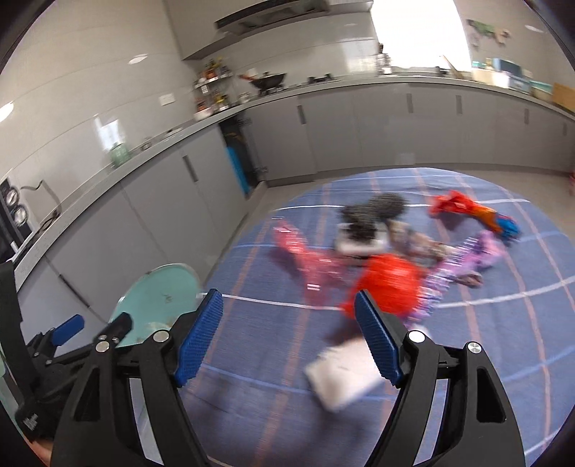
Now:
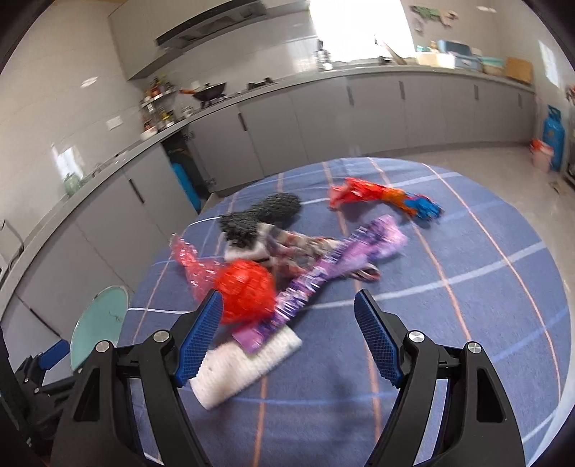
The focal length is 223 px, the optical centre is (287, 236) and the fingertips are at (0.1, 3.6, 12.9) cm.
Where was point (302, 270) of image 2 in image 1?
[426, 270]
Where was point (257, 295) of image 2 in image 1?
[412, 291]
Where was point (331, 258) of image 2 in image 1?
[455, 262]
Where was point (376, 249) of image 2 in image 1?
[480, 258]
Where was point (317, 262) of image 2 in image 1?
[440, 264]
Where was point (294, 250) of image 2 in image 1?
[423, 251]
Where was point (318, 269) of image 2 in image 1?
[446, 271]
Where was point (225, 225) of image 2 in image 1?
[348, 217]
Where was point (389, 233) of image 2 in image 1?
[489, 246]
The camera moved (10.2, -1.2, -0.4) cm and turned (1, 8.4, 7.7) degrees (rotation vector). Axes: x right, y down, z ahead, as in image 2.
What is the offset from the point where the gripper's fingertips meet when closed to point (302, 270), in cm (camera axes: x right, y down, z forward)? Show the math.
In image 1: (426, 270)
Lens distortion: too large to triangulate
Depth ≈ 21.7 cm
Right of the camera = (x - centre x) * depth / focal length = (302 - 287) * 21.7 / 223 = 1.5 cm
Down from the camera = (y - centre y) * depth / focal length = (270 - 236) * 21.7 / 223 = 3.3 cm
From the fingertips = (right, down, depth) - fingertips = (1.5, 3.3, 21.7) - (0.1, 3.6, 12.9) = (1.4, -0.3, 8.8) cm
Would the fingertips close on that exact spot? no
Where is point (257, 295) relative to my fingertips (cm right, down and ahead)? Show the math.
In image 1: (412, 291)
Lens distortion: too large to triangulate
Depth ≈ 16.7 cm
Right of the camera = (x - centre x) * depth / focal length = (257 - 287) * 16.7 / 223 = -2.2 cm
Down from the camera = (y - centre y) * depth / focal length = (295 - 236) * 16.7 / 223 = 4.4 cm
From the fingertips = (right, down, depth) - fingertips = (-2.2, 4.4, 16.7) - (0.1, 3.6, 12.9) = (-2.3, 0.8, 3.8) cm
Would the fingertips close on that exact spot? no
